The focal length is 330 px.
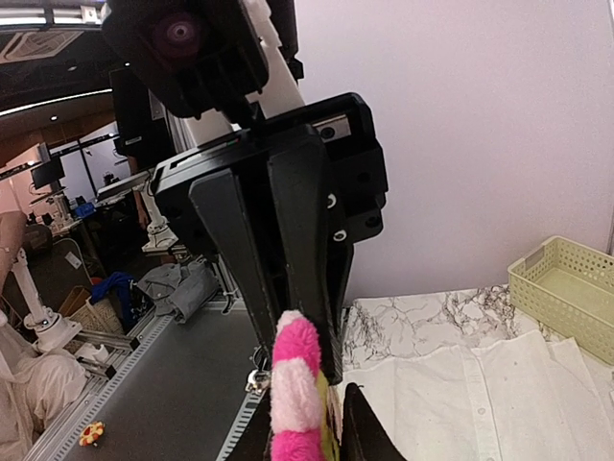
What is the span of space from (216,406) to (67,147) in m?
4.066

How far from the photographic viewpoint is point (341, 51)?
1.863 feet

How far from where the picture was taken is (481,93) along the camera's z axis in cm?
53.7

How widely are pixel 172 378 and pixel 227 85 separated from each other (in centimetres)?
70.2

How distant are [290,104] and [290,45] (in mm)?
61

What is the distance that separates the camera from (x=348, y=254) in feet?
0.469

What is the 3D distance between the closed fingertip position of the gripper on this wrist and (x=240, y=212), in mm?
65

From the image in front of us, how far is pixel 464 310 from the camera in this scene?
24.03 inches

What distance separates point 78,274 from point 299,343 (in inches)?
69.10

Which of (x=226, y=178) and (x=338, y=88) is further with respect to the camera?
(x=338, y=88)

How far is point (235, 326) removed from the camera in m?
0.767

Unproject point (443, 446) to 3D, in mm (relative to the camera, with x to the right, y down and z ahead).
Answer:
(187, 299, 358)

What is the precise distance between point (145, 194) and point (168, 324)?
0.668 metres

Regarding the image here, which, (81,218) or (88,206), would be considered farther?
(88,206)

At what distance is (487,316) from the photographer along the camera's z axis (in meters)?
0.573

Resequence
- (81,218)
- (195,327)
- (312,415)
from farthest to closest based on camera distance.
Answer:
1. (81,218)
2. (195,327)
3. (312,415)

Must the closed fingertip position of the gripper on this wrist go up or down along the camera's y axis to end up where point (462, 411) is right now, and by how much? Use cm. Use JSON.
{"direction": "down", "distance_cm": 21.9}

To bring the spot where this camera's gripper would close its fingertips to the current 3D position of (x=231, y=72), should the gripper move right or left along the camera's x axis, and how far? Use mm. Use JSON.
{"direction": "left", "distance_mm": 24}

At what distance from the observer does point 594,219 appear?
22.42 inches

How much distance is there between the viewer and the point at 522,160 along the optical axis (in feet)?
1.869

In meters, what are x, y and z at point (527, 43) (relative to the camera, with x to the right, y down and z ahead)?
(0.425, -0.360, 0.466)

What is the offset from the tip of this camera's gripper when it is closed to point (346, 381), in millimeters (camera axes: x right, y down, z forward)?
(63, 204, 417)

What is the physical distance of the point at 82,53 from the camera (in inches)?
128.19

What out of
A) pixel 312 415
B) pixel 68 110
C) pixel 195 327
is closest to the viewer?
pixel 312 415

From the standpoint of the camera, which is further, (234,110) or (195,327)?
(195,327)

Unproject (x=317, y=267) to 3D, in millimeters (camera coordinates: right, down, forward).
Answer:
(3, 11, 97)

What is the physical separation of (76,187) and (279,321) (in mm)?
4242
